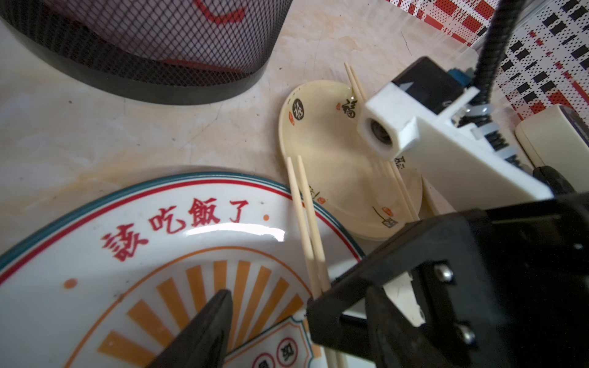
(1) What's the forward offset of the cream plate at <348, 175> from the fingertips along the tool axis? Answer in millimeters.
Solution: roughly 106 millimetres
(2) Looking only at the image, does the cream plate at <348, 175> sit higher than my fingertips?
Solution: yes
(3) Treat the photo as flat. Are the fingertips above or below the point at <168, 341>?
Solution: above
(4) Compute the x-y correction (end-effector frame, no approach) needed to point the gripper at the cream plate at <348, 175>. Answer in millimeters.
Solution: 46 millimetres to the right and 9 millimetres up
